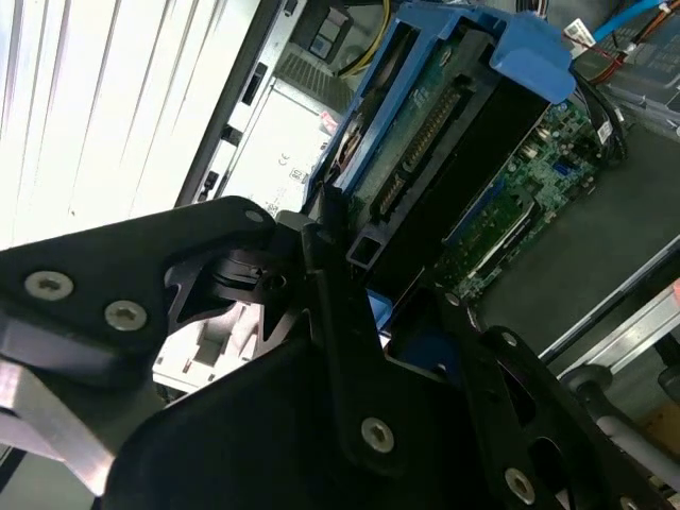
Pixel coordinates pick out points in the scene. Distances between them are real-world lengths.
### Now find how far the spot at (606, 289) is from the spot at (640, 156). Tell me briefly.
Best guess: 148 mm.

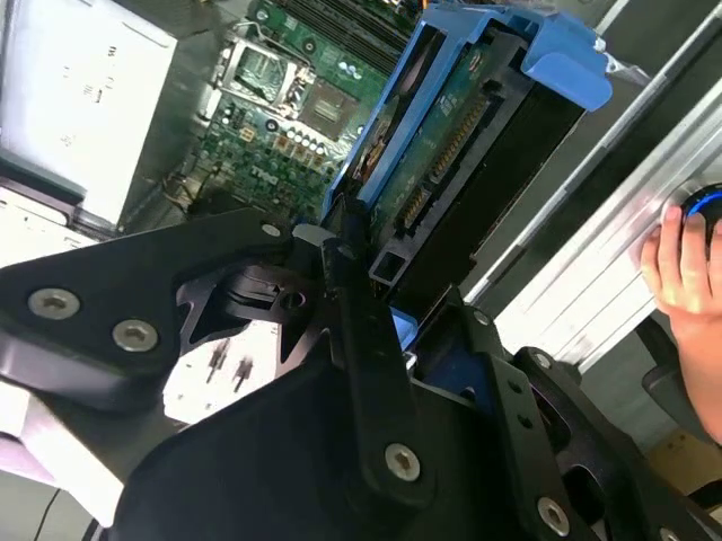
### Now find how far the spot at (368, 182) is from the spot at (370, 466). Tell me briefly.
Best guess: 111 mm.

